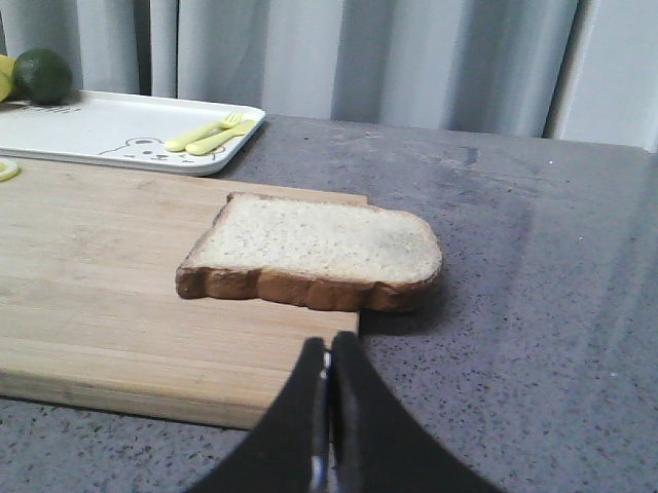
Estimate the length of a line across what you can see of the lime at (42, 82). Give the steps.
Physical size ~ 6.5 cm
Opposite edges: (42, 48), (42, 103)
Size in pixels = 103 - 48 = 55 px
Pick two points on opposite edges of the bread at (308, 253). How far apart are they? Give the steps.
Physical size ~ 13.3 cm
Opposite edges: (195, 243), (440, 266)
Size in pixels = sqrt((440 - 195)**2 + (266 - 243)**2) = 246 px
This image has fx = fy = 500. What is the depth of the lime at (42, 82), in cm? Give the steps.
Depth = focal length * physical size / size in pixels = 500 * 6.5 / 55 = 59.1 cm
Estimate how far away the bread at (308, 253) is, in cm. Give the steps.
Depth = focal length * physical size / size in pixels = 500 * 13.3 / 246 = 27.0 cm
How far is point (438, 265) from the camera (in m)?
0.275
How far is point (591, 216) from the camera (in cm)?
44.8
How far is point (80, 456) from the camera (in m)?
0.190
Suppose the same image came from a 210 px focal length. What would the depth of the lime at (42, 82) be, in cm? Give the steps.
Depth = focal length * physical size / size in pixels = 210 * 6.5 / 55 = 24.8 cm
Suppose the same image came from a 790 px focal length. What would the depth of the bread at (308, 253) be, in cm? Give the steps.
Depth = focal length * physical size / size in pixels = 790 * 13.3 / 246 = 42.7 cm
